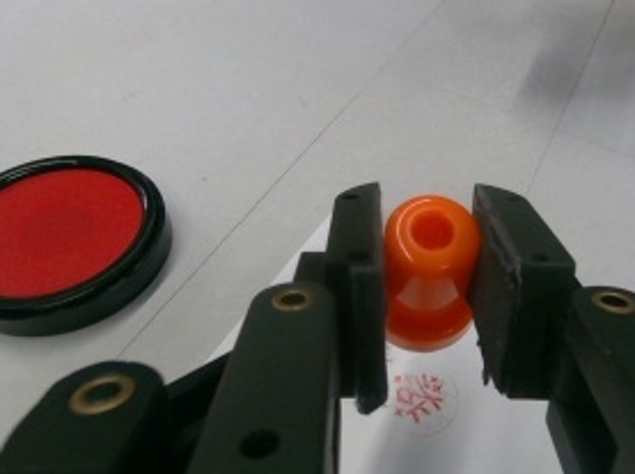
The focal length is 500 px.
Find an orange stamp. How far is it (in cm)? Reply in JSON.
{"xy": [429, 275], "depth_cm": 9.7}
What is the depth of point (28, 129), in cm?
20.4
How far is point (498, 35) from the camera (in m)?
0.281
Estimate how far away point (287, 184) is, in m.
0.199
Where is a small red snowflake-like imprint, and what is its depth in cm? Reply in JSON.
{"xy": [420, 399], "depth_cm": 15.0}
